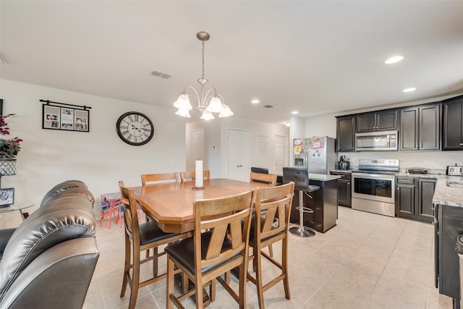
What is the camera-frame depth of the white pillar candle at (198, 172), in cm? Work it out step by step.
Opposite edges: (199, 159), (199, 188)
Actual size parallel to the image plane ≈ 30.1 cm
Size in the image = 188 - 159 = 29 px
Focal length ≈ 190 px
Distance from the camera = focal length × actual size / size in the image = 190 × 30.1 / 29 = 197.2 cm
